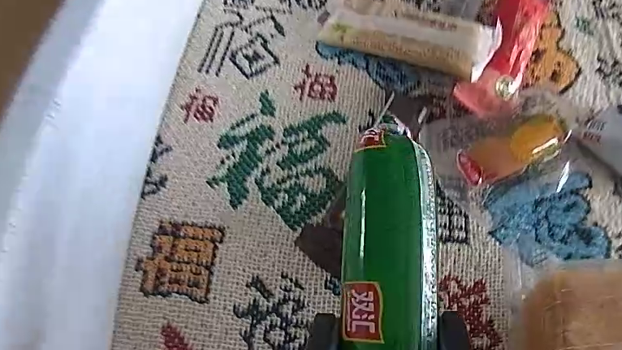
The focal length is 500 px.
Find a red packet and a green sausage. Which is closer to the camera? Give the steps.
Red packet: pixel (510, 32), depth: about 27.2 cm
Green sausage: pixel (386, 292), depth: about 10.8 cm
Depths: 10.8 < 27.2
Answer: green sausage
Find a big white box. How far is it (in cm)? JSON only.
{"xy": [39, 146], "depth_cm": 10.4}
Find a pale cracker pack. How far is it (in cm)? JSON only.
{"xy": [408, 32], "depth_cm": 25.9}
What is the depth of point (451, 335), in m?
0.106
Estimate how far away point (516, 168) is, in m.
0.247
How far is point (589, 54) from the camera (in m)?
0.326
